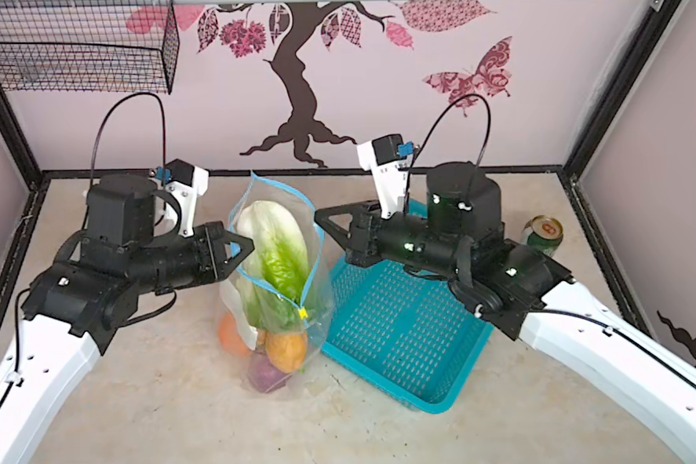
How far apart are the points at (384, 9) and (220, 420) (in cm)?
74.9
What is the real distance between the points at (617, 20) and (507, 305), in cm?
77.5
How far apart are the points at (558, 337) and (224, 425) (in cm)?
55.4
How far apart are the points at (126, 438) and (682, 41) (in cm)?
112.3
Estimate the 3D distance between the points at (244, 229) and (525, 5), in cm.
65.6
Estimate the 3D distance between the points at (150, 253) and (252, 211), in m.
0.209
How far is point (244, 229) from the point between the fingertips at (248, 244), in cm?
4.6
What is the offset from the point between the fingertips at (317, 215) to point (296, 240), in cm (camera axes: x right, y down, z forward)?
-2.6, 3.3, 4.5
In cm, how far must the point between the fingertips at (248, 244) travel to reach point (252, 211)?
6.7
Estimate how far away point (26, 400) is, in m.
0.450
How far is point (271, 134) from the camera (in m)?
1.216
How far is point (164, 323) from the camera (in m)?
1.012
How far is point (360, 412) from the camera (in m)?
0.908
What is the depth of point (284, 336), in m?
0.834
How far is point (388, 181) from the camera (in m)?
0.645
